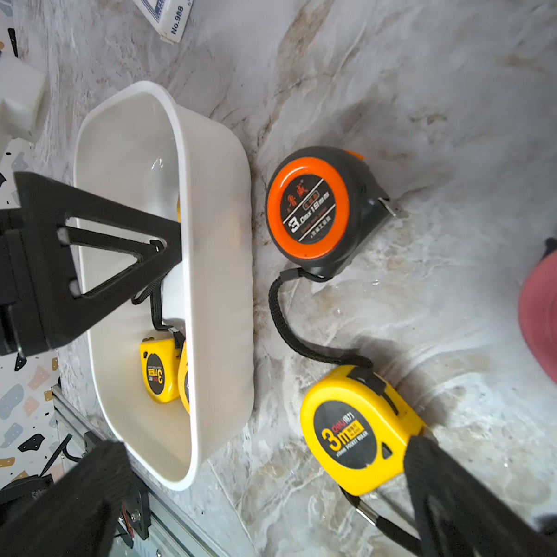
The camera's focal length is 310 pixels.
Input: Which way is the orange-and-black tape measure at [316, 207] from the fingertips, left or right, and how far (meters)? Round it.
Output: 0.02 to the right
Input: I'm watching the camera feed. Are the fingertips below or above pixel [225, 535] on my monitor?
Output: above
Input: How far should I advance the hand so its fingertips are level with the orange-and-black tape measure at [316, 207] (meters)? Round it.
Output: 0.08
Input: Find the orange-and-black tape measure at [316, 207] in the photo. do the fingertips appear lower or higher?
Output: lower
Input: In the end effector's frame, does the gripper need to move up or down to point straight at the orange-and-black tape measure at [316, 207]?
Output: up
